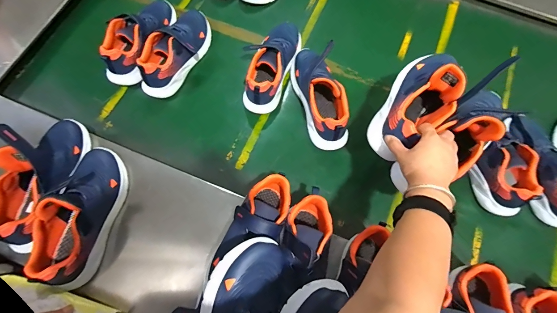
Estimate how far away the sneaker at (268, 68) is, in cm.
67.6
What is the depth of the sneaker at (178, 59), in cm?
69.1
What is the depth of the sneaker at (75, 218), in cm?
50.1
